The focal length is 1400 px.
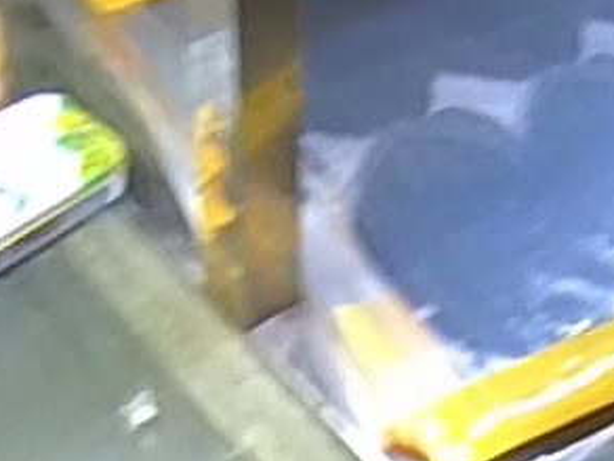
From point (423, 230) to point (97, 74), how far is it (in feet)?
0.601

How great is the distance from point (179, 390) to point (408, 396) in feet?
0.286

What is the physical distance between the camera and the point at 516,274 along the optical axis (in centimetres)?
57.7

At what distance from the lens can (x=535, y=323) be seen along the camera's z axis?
55.4 cm

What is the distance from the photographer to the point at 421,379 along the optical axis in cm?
53.7

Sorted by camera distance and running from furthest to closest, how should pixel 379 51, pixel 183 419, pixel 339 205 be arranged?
1. pixel 379 51
2. pixel 339 205
3. pixel 183 419

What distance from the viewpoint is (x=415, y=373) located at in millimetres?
540

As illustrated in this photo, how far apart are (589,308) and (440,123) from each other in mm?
127

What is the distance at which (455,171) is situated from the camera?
2.040 feet

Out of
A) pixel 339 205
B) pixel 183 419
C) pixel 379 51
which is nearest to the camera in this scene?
pixel 183 419

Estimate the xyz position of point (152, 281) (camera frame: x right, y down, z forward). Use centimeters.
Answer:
(-6.3, 2.1, 58.0)

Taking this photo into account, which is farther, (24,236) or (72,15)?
(72,15)

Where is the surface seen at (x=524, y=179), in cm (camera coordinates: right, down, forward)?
(9.7, -2.2, 62.1)

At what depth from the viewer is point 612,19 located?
0.696 metres

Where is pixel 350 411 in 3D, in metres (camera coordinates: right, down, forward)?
(0.016, 0.068, 0.534)

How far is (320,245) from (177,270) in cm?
6.0

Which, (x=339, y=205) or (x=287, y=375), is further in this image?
(x=339, y=205)

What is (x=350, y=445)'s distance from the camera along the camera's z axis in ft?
1.724

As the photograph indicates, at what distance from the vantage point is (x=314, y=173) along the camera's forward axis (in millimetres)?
618

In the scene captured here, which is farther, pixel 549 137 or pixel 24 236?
pixel 549 137

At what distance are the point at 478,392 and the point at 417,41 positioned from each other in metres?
0.214

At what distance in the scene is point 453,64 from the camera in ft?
2.209

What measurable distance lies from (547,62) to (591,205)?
9.3 cm
